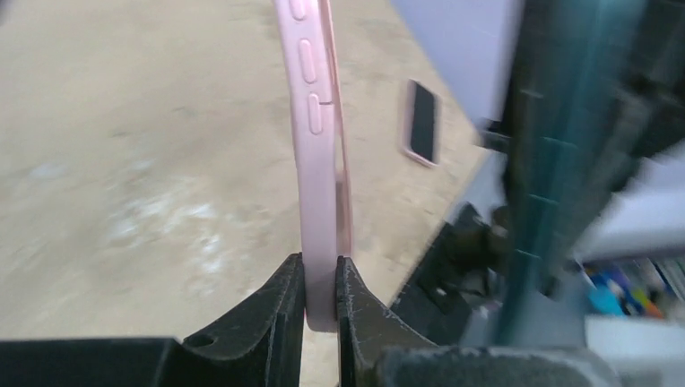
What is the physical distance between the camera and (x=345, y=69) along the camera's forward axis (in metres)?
0.59

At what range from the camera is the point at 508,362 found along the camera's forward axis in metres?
0.03

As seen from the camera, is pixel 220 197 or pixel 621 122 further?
pixel 220 197

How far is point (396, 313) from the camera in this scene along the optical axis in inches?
19.59

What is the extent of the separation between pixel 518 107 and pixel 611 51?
1.73 inches

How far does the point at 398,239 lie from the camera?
54.5 centimetres

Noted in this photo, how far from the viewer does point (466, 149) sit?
72.4 cm

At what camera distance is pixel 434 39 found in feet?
2.39

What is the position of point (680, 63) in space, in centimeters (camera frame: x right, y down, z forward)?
(12.3, -4.8, 14.0)

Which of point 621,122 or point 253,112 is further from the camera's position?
point 253,112

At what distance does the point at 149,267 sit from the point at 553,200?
13.11 inches

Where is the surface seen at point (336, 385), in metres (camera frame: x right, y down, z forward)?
(-0.007, 0.212, 0.419)

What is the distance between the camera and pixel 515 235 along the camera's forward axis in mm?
143

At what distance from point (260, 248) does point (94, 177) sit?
0.557 feet

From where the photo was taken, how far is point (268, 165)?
1.490 ft

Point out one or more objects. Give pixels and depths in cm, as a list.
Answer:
- pink case [316, 141]: 11.6 cm
- teal phone [559, 132]: 14.1 cm

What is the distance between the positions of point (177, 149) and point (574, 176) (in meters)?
0.36

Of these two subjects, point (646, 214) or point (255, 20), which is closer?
point (646, 214)
